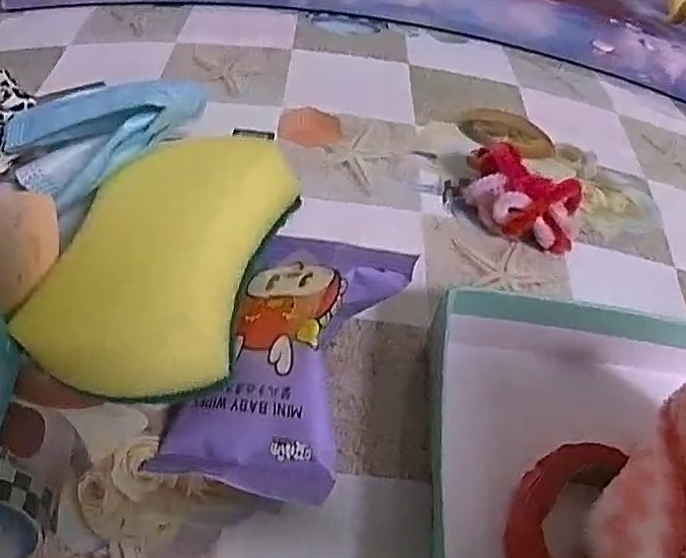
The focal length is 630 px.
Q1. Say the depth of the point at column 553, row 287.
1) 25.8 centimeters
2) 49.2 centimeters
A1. 1) 25.8 centimeters

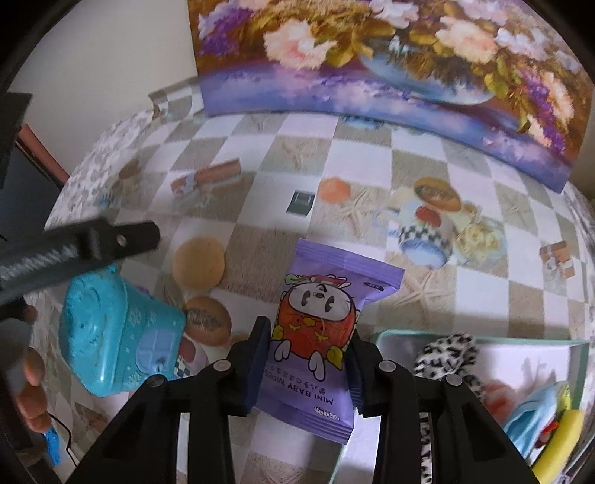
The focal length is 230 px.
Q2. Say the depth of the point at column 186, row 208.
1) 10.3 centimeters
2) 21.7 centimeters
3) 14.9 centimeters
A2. 2) 21.7 centimeters

